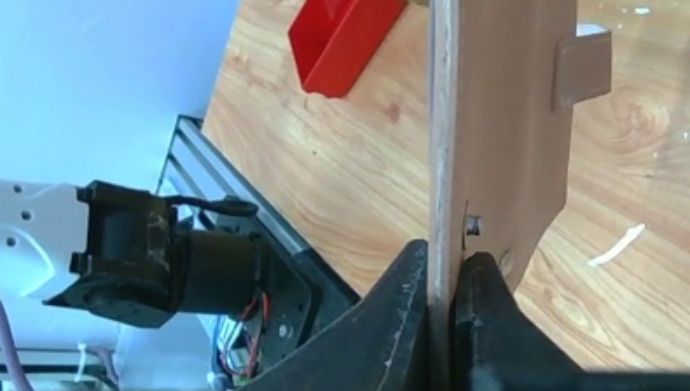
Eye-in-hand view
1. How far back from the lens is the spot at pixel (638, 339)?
11.5 in
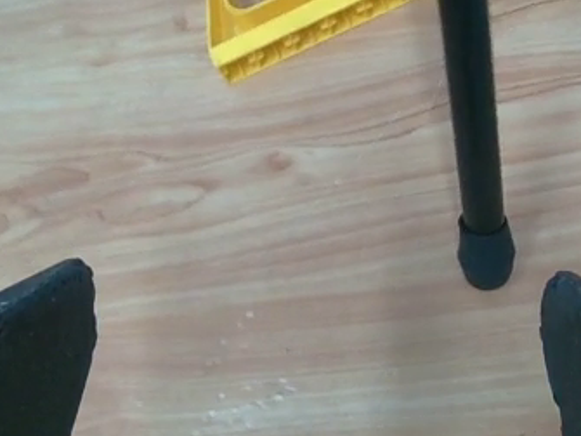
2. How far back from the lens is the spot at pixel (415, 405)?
9.7 in
